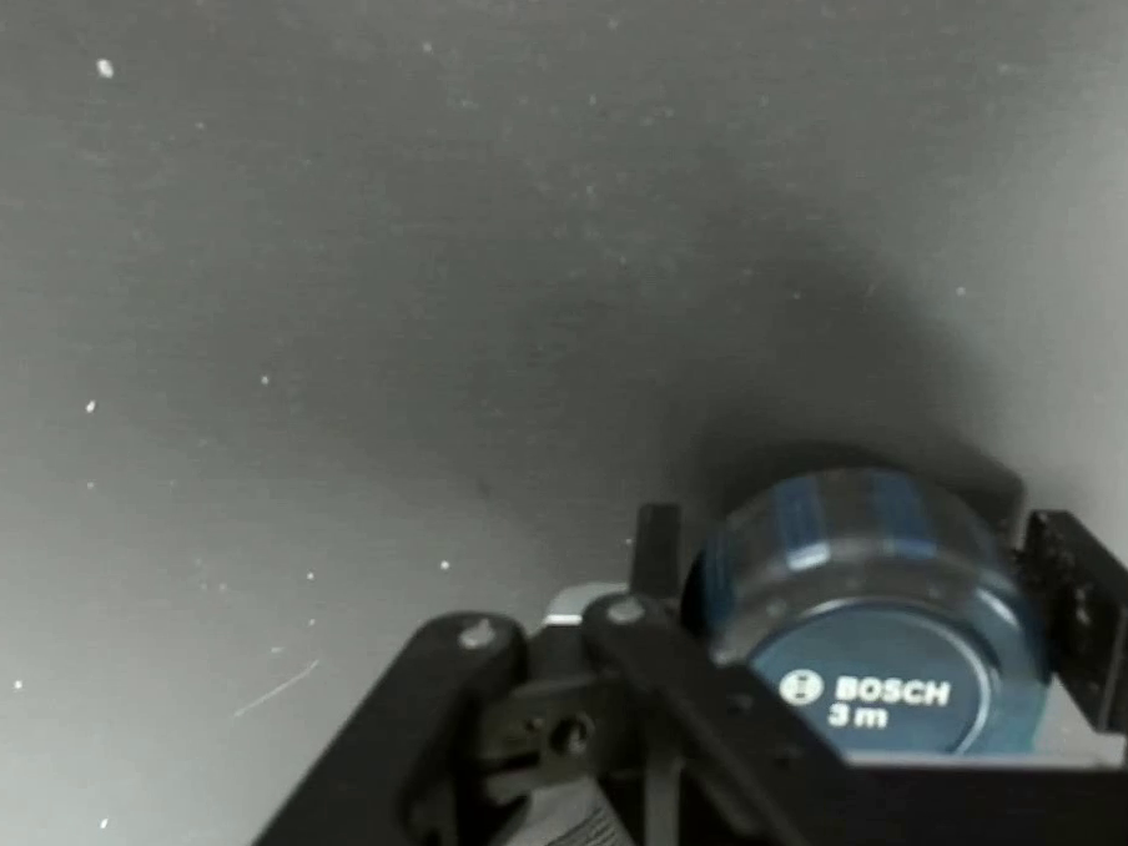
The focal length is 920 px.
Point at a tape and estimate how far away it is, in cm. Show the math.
Location: (867, 624)
Opposite edges: (698, 616), (1029, 608)
Apparent size = sqrt((1029 - 698)^2 + (616 - 608)^2) = 331 px
Real size ≈ 5.2 cm
Distance = focal length * real size / apparent size = 920 * 5.2 / 331 = 14.5 cm
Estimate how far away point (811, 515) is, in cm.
15.0
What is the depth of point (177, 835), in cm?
21.8
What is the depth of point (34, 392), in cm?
17.9
